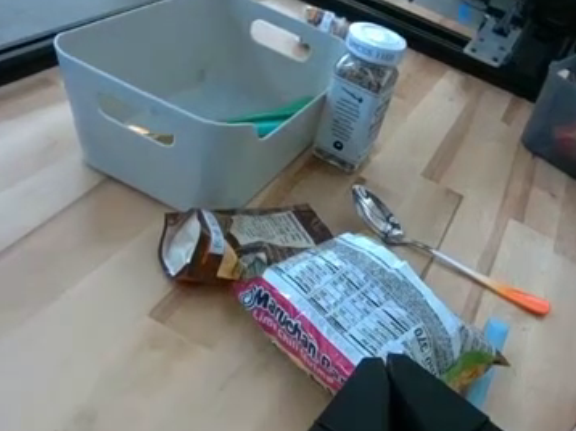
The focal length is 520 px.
[request] How far into the scene is the white bin, counting from the camera? Round it.
[reply] Roughly 0.44 m.
[request] How far into the scene is the spice jar located at column 364, row 81, counting from the camera? Round it.
[reply] Roughly 0.39 m.
[request] How broad is the spice jar located at column 364, row 81? Round it.
[reply] Roughly 0.05 m.
